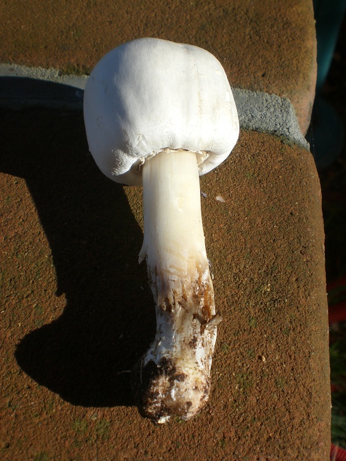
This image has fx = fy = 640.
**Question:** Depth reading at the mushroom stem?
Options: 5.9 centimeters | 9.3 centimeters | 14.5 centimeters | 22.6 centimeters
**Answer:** 22.6 centimeters

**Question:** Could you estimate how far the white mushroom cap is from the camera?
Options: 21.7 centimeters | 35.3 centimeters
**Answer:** 21.7 centimeters

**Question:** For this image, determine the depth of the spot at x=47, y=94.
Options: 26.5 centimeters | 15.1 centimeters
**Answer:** 26.5 centimeters

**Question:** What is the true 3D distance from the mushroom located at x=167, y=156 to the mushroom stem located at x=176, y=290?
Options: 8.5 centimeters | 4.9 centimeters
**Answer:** 4.9 centimeters

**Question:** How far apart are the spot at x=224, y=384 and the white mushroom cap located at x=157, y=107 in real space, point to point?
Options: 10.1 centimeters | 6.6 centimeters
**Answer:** 10.1 centimeters

